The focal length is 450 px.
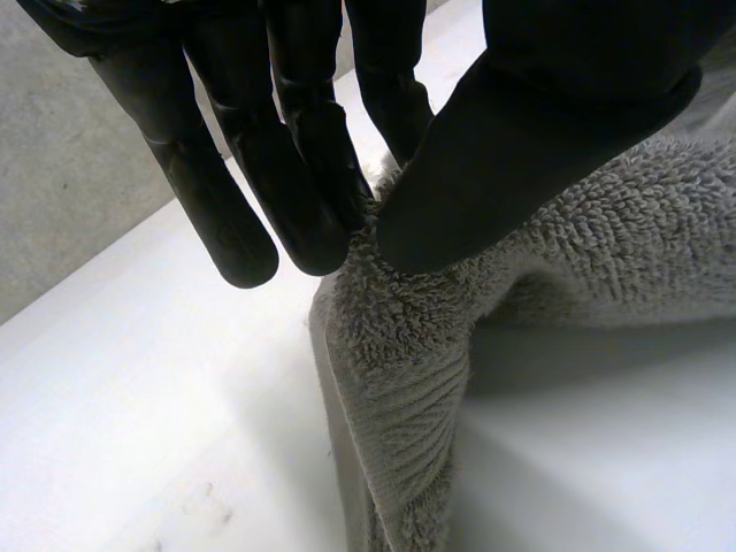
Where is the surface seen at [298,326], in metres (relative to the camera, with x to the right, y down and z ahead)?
(-0.047, 0.031, 0.304)

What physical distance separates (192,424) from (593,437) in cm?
22.2

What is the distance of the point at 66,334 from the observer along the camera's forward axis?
482mm

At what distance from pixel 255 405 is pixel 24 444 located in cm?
22.5

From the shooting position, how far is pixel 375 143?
1.649 feet

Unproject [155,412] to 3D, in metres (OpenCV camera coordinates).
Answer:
(-0.143, 0.089, 0.301)

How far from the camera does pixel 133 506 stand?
24.6 centimetres

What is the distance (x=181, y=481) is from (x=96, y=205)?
0.553 meters

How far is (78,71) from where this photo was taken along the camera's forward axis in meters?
0.604

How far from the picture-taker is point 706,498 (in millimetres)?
153

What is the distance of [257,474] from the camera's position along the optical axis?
0.742ft

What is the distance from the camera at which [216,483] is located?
233 millimetres

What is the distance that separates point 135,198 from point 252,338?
0.489 metres

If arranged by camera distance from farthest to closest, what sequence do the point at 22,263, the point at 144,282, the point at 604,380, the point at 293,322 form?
the point at 22,263, the point at 144,282, the point at 293,322, the point at 604,380

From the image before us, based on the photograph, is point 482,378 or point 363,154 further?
point 363,154

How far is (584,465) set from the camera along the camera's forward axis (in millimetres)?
174

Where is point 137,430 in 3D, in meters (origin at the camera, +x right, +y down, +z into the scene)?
(-0.153, 0.099, 0.295)

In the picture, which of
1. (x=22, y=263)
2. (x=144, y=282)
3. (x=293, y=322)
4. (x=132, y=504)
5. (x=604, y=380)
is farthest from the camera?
(x=22, y=263)

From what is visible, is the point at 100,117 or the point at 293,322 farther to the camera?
the point at 100,117

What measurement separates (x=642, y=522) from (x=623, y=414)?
1.64 inches

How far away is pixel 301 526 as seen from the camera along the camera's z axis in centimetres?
19.6

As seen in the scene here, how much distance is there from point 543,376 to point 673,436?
2.12 inches

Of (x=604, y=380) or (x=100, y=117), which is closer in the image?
(x=604, y=380)
